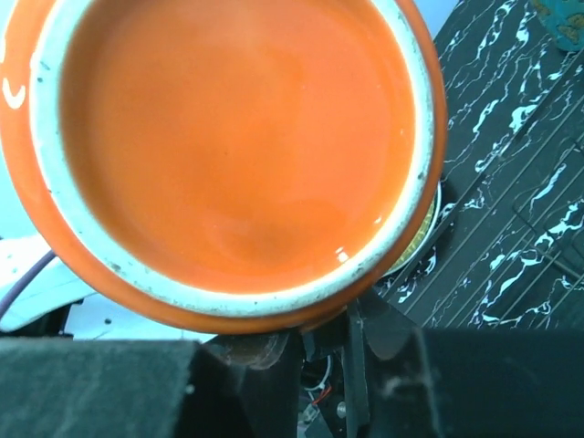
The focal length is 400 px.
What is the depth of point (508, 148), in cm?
49.3
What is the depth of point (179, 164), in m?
0.090
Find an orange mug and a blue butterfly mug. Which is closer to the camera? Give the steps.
Orange mug: at (222, 128), depth ≈ 9.2 cm
Blue butterfly mug: at (574, 18), depth ≈ 43.0 cm
Comparison: 9.2 < 43.0
Answer: orange mug
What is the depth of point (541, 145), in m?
0.461
